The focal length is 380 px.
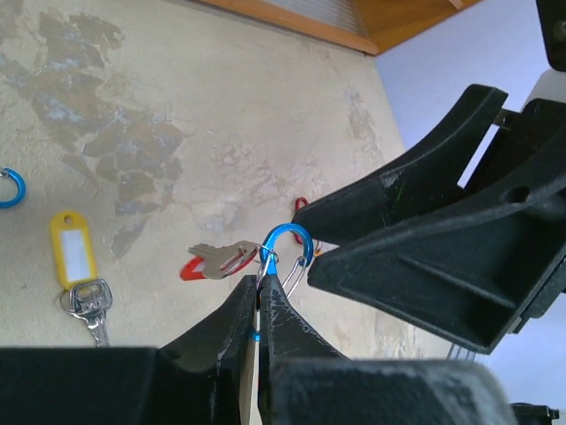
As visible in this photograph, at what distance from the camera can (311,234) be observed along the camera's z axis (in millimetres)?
189

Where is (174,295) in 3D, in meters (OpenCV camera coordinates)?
(-0.077, 0.059, 0.266)

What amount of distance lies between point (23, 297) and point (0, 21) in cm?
16.1

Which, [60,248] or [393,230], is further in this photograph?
[60,248]

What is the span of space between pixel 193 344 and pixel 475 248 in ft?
0.376

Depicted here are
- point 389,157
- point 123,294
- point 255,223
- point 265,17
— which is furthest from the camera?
point 389,157

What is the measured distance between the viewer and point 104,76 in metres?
0.265

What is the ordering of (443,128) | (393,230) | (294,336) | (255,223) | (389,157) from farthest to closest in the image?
(389,157)
(255,223)
(443,128)
(393,230)
(294,336)

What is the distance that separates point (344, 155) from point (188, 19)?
256mm

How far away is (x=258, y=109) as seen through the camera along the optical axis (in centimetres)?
38.9

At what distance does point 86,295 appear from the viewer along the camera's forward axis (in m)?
0.218

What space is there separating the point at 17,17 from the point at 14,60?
3.0 cm

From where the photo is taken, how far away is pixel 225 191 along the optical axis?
328 millimetres

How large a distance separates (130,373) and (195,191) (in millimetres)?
280

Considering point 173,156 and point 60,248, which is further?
point 173,156

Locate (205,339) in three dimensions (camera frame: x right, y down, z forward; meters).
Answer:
(-0.017, 0.027, 0.081)

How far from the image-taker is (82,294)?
0.217m

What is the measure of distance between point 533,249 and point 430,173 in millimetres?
58

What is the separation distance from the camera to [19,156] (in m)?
0.212

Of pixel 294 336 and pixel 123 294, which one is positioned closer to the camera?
pixel 294 336

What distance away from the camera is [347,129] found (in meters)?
0.534

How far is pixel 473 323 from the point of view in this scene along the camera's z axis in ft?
0.514

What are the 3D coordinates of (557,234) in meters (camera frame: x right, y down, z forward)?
(0.099, 0.008, 0.136)
